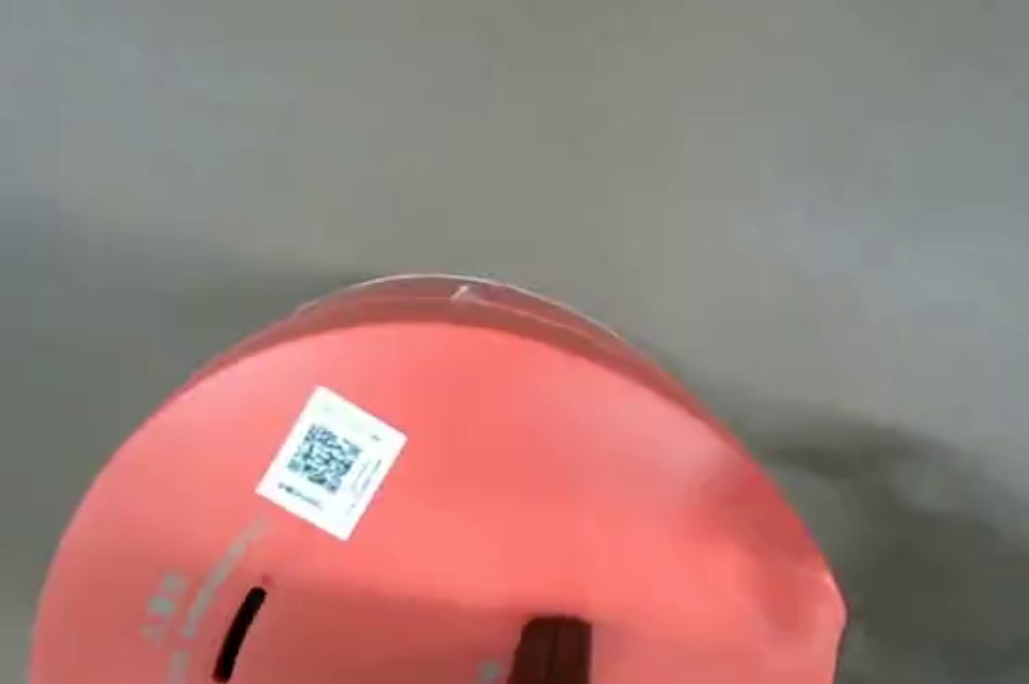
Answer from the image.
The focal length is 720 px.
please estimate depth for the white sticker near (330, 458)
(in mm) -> Approximately 145 mm.
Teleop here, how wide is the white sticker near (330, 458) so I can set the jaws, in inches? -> Approximately 0.8 in.
